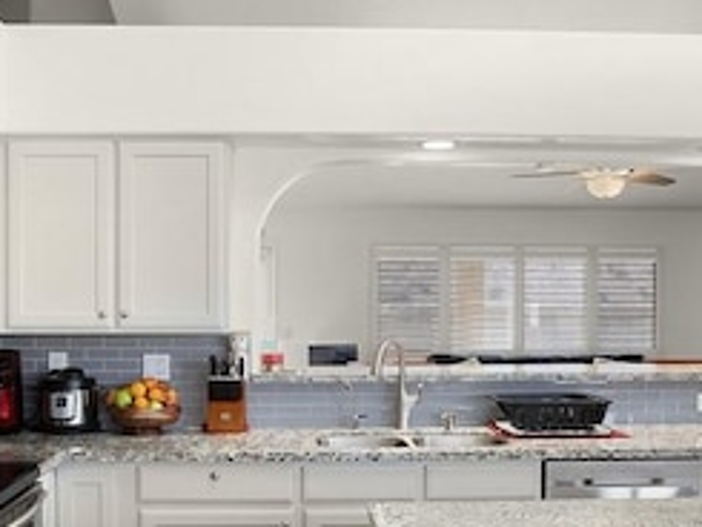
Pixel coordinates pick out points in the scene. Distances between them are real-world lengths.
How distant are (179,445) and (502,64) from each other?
6.17 feet

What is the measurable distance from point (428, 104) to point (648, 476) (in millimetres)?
1625

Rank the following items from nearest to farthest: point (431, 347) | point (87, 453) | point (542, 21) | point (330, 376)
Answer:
point (87, 453) < point (330, 376) < point (542, 21) < point (431, 347)

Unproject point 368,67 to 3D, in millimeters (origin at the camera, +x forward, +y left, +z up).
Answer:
(3806, -74, 731)

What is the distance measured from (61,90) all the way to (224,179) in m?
0.67

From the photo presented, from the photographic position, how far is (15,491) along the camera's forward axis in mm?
2770

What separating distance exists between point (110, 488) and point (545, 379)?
186 centimetres

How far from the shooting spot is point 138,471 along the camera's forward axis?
3.50 m

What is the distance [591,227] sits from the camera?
10.2 meters

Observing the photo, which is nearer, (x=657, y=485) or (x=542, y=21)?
(x=657, y=485)

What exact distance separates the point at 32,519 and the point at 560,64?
2465 mm

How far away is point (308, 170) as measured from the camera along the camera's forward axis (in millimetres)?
4102

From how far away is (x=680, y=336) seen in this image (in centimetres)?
1013

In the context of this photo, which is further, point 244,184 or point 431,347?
point 431,347

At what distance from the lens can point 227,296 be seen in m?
3.89

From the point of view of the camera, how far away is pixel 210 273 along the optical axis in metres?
3.85

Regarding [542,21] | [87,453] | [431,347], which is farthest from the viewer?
[431,347]

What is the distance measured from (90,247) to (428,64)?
4.80 feet

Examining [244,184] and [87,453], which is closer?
[87,453]

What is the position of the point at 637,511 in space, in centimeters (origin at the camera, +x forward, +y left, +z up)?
(224, -68, -59)

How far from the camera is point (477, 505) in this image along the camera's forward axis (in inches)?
91.8

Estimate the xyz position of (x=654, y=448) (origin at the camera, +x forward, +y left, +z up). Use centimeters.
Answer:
(351, -113, -68)

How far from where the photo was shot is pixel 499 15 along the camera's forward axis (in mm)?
5333
